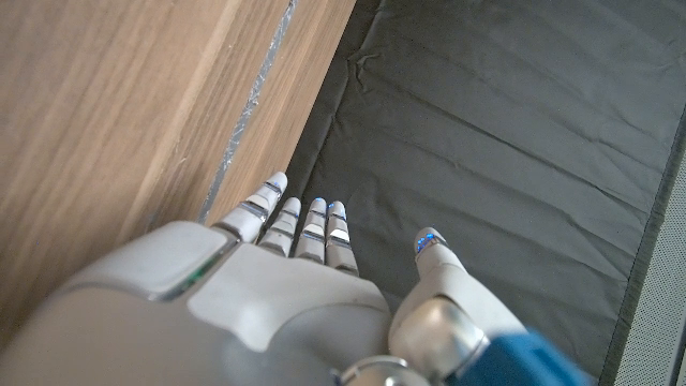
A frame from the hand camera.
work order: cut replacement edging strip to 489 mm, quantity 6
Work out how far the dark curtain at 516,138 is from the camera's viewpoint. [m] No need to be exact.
0.54

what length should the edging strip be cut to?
489 mm

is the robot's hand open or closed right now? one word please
open

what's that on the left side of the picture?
it's a flat surface with a wood grain look and a shiny silver strip running along it.

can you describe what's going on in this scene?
a pale robot hand reaches in from the bottom of the view with nothing in its grip. beyond it is a wrinkled dark sheet of material, with a wood-look panel on one side and a light grey textured strip on the other.

